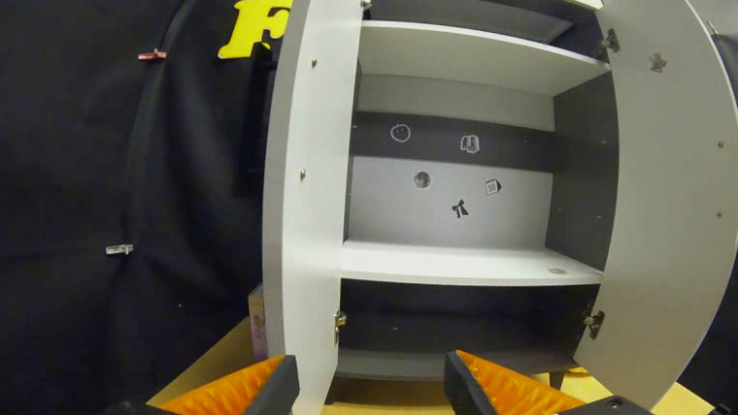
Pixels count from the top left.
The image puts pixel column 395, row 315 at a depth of 68 centimetres.
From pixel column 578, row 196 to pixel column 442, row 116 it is 38 centimetres.
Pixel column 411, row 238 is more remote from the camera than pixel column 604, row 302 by 33 centimetres.
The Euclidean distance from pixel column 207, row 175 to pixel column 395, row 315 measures 70 centimetres.
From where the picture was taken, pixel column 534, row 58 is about 47 centimetres away.
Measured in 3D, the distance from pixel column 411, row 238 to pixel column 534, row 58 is 53 centimetres.
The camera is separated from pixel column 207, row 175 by 85 centimetres.
